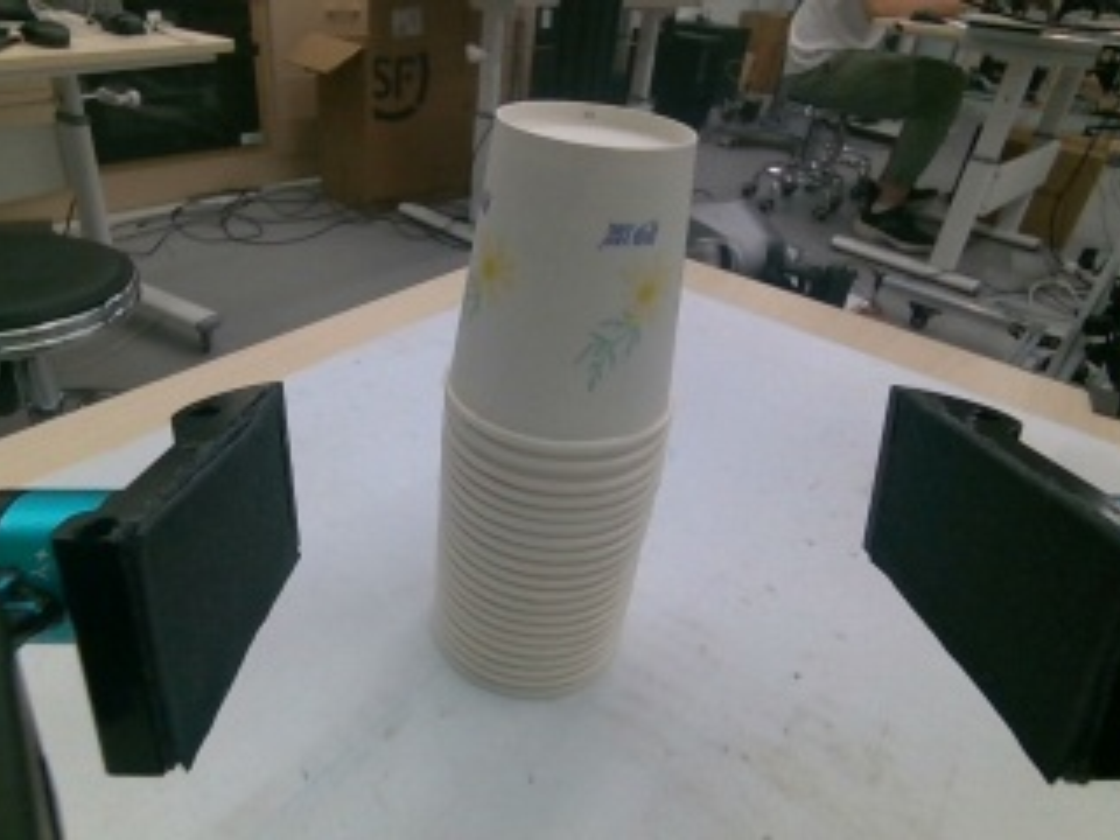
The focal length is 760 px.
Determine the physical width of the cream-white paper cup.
5.4 centimetres
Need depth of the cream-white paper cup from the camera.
20.0 centimetres
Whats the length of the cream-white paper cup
9.0 centimetres
